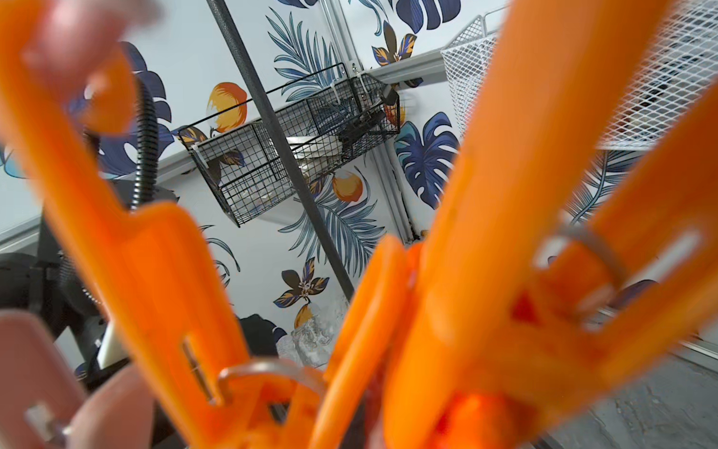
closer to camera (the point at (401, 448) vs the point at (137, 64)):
The point at (401, 448).
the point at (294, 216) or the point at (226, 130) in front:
The point at (226, 130).
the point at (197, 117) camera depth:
59.3 cm.
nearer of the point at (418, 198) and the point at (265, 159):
The point at (265, 159).
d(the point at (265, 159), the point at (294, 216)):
14.4 cm.
